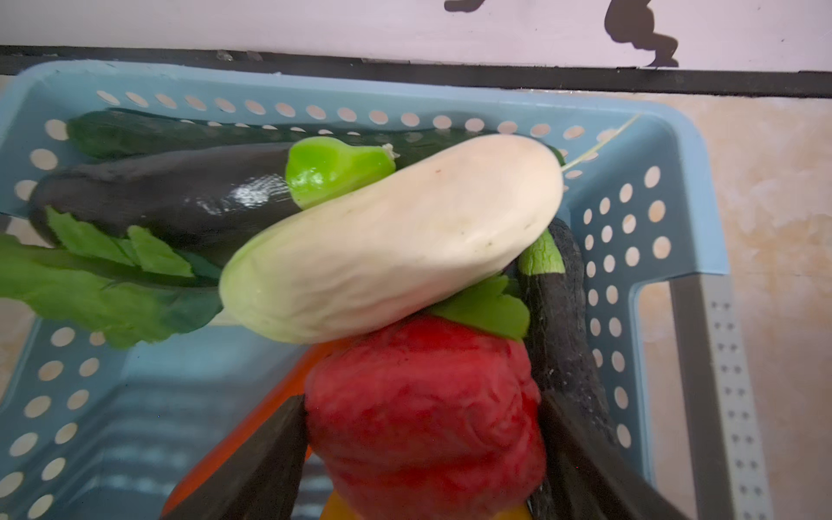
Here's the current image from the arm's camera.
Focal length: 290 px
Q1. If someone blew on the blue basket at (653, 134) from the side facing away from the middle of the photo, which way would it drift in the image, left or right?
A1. left

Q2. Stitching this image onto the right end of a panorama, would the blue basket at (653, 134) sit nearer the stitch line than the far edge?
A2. no

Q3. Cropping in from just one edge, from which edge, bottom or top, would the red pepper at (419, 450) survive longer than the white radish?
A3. top

